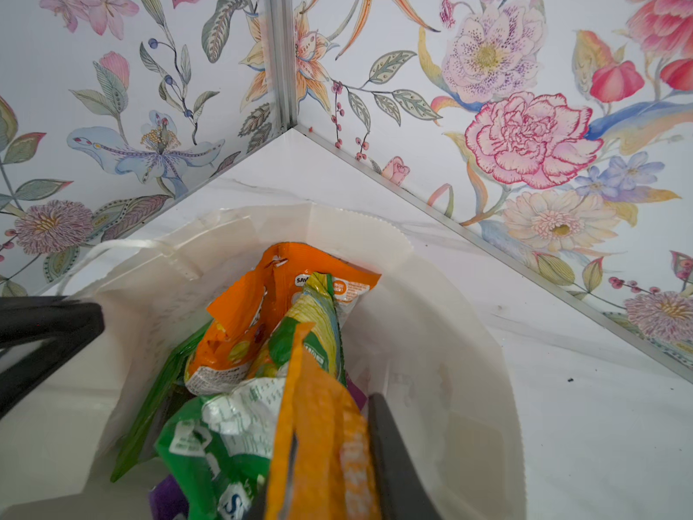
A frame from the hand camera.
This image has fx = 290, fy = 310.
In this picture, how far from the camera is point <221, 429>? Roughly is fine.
Point <221, 429> sits about 12 cm away.
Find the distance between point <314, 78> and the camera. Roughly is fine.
54 cm, roughly.
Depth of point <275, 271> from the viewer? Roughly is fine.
It's about 18 cm away.
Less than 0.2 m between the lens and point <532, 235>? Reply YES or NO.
NO
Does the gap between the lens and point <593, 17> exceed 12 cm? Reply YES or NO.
YES
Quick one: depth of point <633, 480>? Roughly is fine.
It's 35 cm away.
